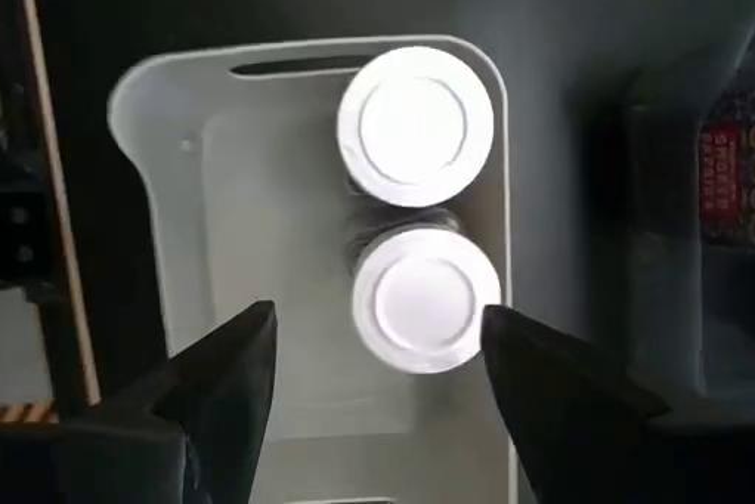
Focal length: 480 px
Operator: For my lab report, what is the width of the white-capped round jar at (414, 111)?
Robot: Approximately 47 mm.
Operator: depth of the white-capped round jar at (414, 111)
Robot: Approximately 141 mm.
